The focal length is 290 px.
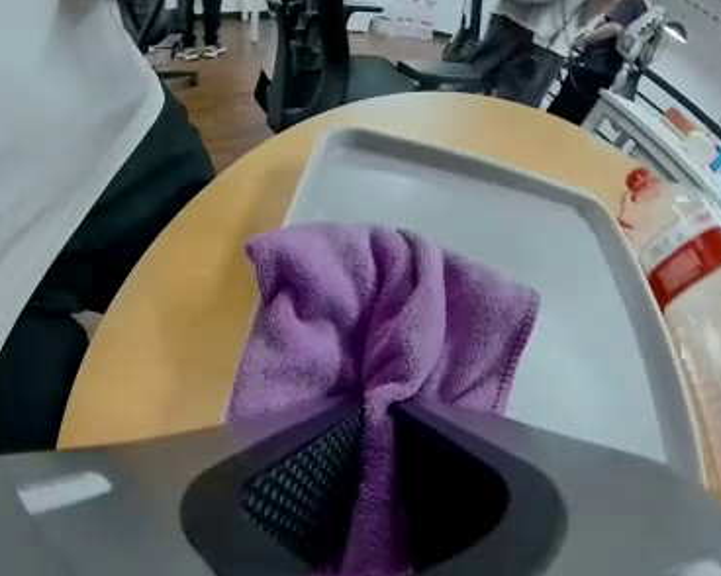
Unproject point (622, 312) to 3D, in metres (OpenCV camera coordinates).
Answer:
(0.192, 0.023, 0.173)

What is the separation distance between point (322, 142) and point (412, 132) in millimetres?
129

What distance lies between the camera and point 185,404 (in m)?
0.122

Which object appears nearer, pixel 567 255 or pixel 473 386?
pixel 473 386

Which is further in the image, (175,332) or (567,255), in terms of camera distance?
(567,255)

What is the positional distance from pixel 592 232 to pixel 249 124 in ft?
5.373

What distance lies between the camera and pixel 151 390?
122 mm

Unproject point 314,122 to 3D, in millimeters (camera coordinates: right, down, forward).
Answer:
(-45, -152, 248)

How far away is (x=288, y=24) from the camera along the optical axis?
22.09 inches

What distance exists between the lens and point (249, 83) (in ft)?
5.370

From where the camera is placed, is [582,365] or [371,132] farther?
[371,132]

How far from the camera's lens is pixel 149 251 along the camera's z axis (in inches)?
6.13

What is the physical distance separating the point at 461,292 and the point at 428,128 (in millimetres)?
234

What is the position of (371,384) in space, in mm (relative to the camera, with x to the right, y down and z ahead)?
(4, 36, 109)

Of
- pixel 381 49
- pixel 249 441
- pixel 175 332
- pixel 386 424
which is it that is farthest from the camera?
pixel 381 49

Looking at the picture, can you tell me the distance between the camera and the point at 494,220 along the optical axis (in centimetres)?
19.7

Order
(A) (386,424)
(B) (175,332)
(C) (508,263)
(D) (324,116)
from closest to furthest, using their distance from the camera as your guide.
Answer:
(A) (386,424) < (B) (175,332) < (C) (508,263) < (D) (324,116)

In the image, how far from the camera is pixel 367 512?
0.095m

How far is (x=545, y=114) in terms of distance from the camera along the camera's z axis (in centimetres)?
39.8

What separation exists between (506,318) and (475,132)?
0.271m

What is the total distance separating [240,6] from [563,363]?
13.211ft

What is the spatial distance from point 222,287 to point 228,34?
10.919 ft

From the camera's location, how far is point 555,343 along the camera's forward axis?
0.153 metres
